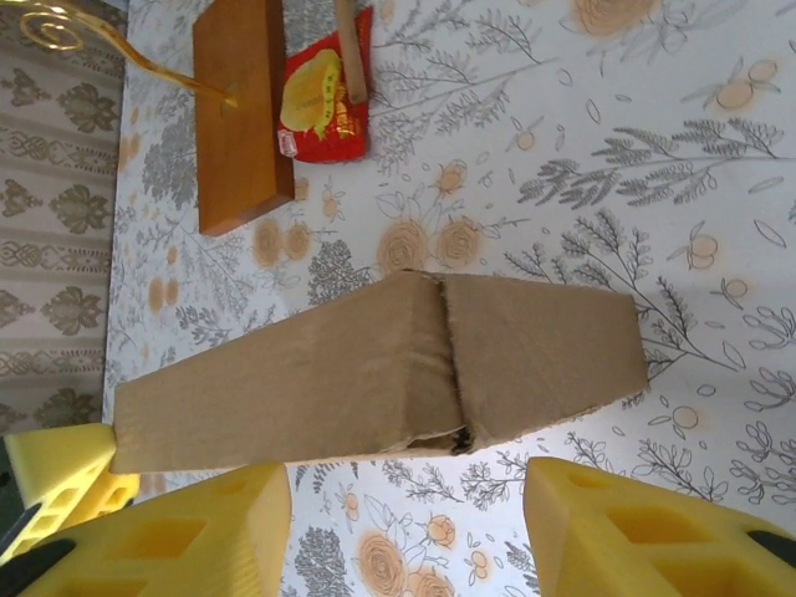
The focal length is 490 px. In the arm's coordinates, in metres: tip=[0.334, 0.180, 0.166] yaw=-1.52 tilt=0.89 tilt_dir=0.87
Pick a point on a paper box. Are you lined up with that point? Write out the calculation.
Paper box: at (418, 363)
Spot straight below the gripper: (455, 468)
Offset right in the image ~ -0.002 m
Offset up in the image ~ 0.023 m
Image right, in the arm's axes = (cos(yaw), sin(yaw)) = (cos(-1.52), sin(-1.52)) = (0.051, -0.999)
Image up, in the arm's axes = (-sin(yaw), cos(yaw)) = (0.999, 0.051)
Move = offset right * image right + offset up * image up = -0.002 * (0.051, -0.999) + 0.023 * (0.999, 0.051) = (0.023, 0.003) m
Goal = tip + move = (0.334, 0.180) + (0.023, 0.003) = (0.357, 0.183) m
Length of the move = sqrt(0.023**2 + 0.003**2) = 0.023 m
Lined up (within 0.02 m)? 0.023 >= 0.02, so no
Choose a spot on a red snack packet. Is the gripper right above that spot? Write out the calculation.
Red snack packet: at (321, 129)
Spot straight below the gripper: (455, 468)
Offset right in the image ~ -0.180 m
Offset up in the image ~ 0.176 m
Image right, in the arm's axes = (cos(yaw), sin(yaw)) = (cos(-1.52), sin(-1.52)) = (0.051, -0.999)
Image up, in the arm's axes = (-sin(yaw), cos(yaw)) = (0.999, 0.051)
Move = offset right * image right + offset up * image up = -0.180 * (0.051, -0.999) + 0.176 * (0.999, 0.051) = (0.167, 0.189) m
Goal = tip + move = (0.334, 0.180) + (0.167, 0.189) = (0.501, 0.369) m
Length of the move = sqrt(0.167**2 + 0.189**2) = 0.252 m
Lined up (within 0.02 m)? 0.252 >= 0.02, so no
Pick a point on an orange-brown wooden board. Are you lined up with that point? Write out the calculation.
Orange-brown wooden board: at (244, 177)
Spot straight below the gripper: (455, 468)
Offset right in the image ~ -0.279 m
Offset up in the image ~ 0.169 m
Image right, in the arm's axes = (cos(yaw), sin(yaw)) = (cos(-1.52), sin(-1.52)) = (0.051, -0.999)
Image up, in the arm's axes = (-sin(yaw), cos(yaw)) = (0.999, 0.051)
Move = offset right * image right + offset up * image up = -0.279 * (0.051, -0.999) + 0.169 * (0.999, 0.051) = (0.155, 0.287) m
Goal = tip + move = (0.334, 0.180) + (0.155, 0.287) = (0.489, 0.467) m
Length of the move = sqrt(0.155**2 + 0.287**2) = 0.326 m
Lined up (within 0.02 m)? 0.326 >= 0.02, so no
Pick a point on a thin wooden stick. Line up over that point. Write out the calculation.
Thin wooden stick: at (352, 83)
Spot straight below the gripper: (455, 468)
Offset right in the image ~ -0.149 m
Offset up in the image ~ 0.197 m
Image right, in the arm's axes = (cos(yaw), sin(yaw)) = (cos(-1.52), sin(-1.52)) = (0.051, -0.999)
Image up, in the arm's axes = (-sin(yaw), cos(yaw)) = (0.999, 0.051)
Move = offset right * image right + offset up * image up = -0.149 * (0.051, -0.999) + 0.197 * (0.999, 0.051) = (0.189, 0.159) m
Goal = tip + move = (0.334, 0.180) + (0.189, 0.159) = (0.523, 0.339) m
Length of the move = sqrt(0.189**2 + 0.159**2) = 0.247 m
Lined up before moving (within 0.02 m)? 0.247 >= 0.02, so no
